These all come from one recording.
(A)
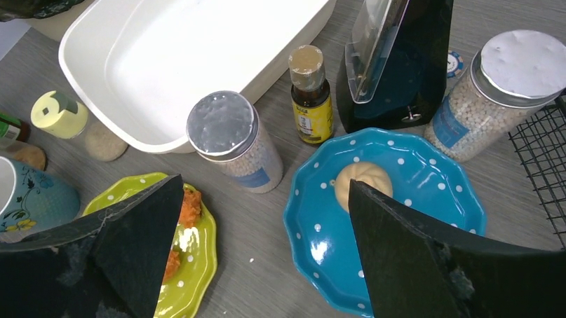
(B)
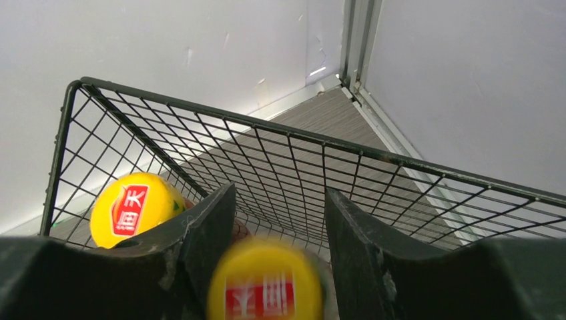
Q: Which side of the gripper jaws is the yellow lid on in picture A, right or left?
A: Left
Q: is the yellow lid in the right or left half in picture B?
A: Left
